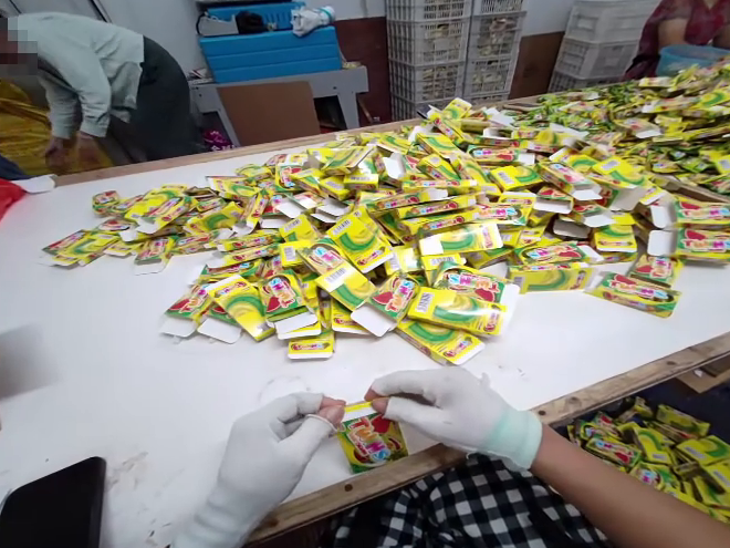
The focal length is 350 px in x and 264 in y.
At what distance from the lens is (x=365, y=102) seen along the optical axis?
305.5 cm

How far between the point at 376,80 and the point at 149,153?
195.6 centimetres

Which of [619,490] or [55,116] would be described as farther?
[55,116]

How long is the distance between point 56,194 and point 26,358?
0.731 m

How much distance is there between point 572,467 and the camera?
9.02 inches

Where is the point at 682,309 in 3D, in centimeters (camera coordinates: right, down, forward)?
(44.8, 6.8, 47.0)

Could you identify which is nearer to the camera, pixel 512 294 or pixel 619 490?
pixel 619 490

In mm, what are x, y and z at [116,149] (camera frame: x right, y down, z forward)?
(-1508, -1000, 2283)

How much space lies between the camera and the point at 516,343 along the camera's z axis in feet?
1.411

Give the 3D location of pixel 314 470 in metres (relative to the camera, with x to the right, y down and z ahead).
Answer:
(-0.047, 0.251, 0.329)

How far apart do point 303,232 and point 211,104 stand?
2.463 metres

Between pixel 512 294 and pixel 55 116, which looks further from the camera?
pixel 55 116

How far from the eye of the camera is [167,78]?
169.0 centimetres

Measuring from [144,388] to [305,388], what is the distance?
207 mm

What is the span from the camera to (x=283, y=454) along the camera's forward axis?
0.249 m

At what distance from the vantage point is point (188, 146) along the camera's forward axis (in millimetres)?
1909

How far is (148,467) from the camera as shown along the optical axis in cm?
35.9

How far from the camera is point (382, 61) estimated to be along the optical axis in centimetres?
273.8

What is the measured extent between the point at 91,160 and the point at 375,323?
2.187m

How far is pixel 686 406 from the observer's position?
80.8cm

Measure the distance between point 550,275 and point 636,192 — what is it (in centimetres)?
25.3

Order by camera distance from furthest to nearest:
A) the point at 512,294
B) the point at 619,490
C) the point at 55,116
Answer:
the point at 55,116, the point at 512,294, the point at 619,490

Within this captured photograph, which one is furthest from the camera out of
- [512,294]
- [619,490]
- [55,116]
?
[55,116]
